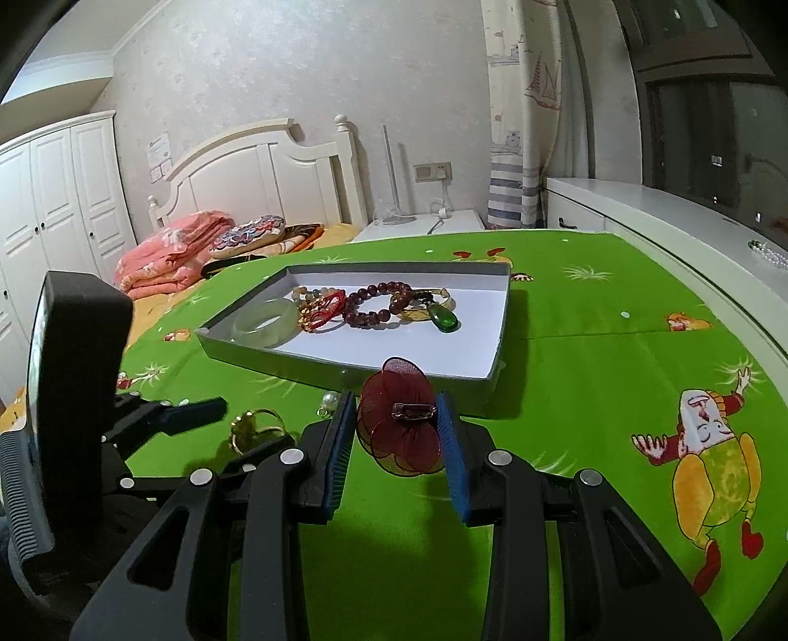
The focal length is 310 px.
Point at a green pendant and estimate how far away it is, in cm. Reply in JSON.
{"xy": [444, 319], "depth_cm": 26.0}
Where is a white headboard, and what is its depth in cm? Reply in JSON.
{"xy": [250, 172], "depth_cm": 136.8}
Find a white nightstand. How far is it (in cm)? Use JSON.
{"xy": [463, 221], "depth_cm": 117.8}
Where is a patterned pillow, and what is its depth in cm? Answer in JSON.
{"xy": [266, 230], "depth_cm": 115.3}
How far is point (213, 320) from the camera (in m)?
0.30
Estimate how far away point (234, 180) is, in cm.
139.9
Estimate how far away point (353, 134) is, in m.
1.25
